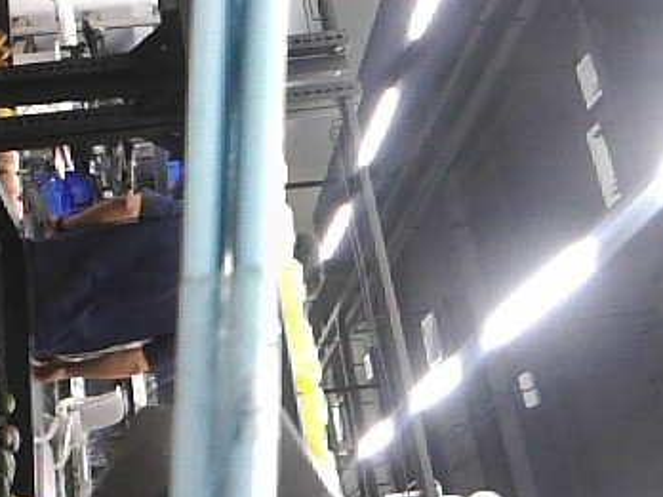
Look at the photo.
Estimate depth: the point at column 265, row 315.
About 8.5 cm
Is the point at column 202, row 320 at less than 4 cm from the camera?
No
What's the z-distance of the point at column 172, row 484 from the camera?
About 8.8 cm
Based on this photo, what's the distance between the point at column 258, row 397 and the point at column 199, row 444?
About 0.8 cm
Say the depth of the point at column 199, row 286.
About 8.4 cm
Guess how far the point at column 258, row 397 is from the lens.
About 9.1 cm
